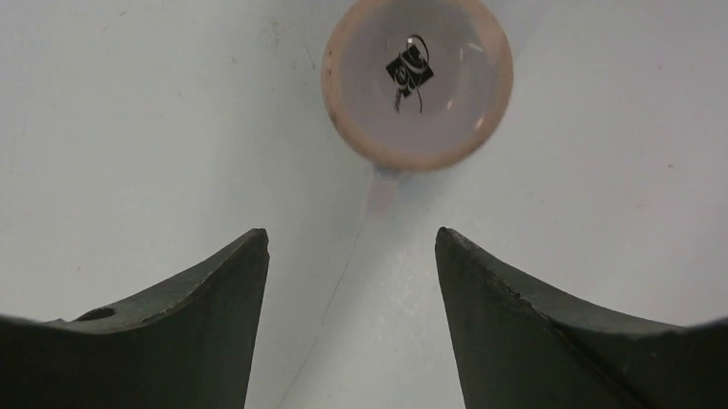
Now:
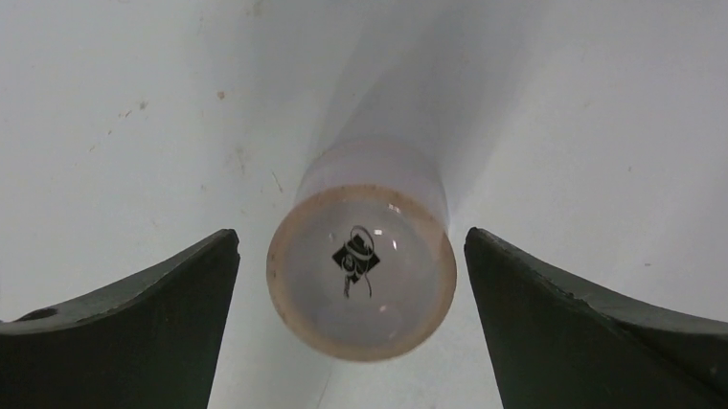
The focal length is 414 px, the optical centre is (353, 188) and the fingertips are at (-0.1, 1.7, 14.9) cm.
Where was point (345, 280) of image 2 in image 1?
[396, 93]
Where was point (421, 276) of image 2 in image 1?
[476, 86]
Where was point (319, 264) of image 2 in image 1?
[372, 80]
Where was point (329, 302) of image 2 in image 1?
[380, 116]
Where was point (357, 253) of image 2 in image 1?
[411, 65]
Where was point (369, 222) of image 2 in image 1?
[428, 29]
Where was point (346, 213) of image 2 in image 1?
[406, 14]
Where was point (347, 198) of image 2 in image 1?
out of view
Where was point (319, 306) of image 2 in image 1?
[371, 119]
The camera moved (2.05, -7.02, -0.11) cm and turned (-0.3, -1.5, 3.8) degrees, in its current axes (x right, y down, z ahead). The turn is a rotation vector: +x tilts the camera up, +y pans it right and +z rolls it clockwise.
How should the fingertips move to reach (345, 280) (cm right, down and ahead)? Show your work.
Match in image 1: (396, 93)
Lens distortion: small
Corrected for the turn = (396, 93) rotated by (0.3, 1.5, -3.8) degrees = (401, 87)
Disparity in y = 87 − 280 = -193 px
Pixels from centre = 87 − 188 = -101 px
Depth = (focal length × move down − pixels from centre × move ahead) ÷ disparity = (414 × (-7.02) − (-101) × (-0.11)) ÷ (-193) = (-2906.28 − 11.11) ÷ (-193) = -2917.39 ÷ (-193) = 15.1 cm
Right of the camera = (x − centre x) × depth ÷ focal length = (345 − 353) × 15.1 ÷ 414 = -0.3 cm
Down from the camera = (y − centre y) × depth ÷ focal length = (280 − 188) × 15.1 ÷ 414 = 3.4 cm
From the fingertips = (right, down, depth) − fingertips = (-0.3, 3.4, 15.1) − (-0.1, 1.7, 14.9) = (-0.2, 1.7, 0.2) cm
Between the fingers? maybe
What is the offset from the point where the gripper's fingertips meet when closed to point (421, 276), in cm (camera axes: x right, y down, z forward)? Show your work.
Match in image 1: (476, 86)
Lens distortion: small
Corrected for the turn = (476, 86) rotated by (0.3, 1.5, -3.8) degrees = (481, 75)
Disparity in y = 75 − 276 = -201 px
Pixels from centre = 75 − 188 = -113 px
Depth = (focal length × move down − pixels from centre × move ahead) ÷ disparity = (414 × (-7.02) − (-113) × (-0.11)) ÷ (-201) = (-2906.28 − 12.43) ÷ (-201) = -2918.71 ÷ (-201) = 14.5 cm
Right of the camera = (x − centre x) × depth ÷ focal length = (421 − 353) × 14.5 ÷ 414 = 2.4 cm
Down from the camera = (y − centre y) × depth ÷ focal length = (276 − 188) × 14.5 ÷ 414 = 3.1 cm
From the fingertips = (right, down, depth) − fingertips = (2.4, 3.1, 14.5) − (-0.1, 1.7, 14.9) = (2.5, 1.4, -0.4) cm
Between the fingers? maybe
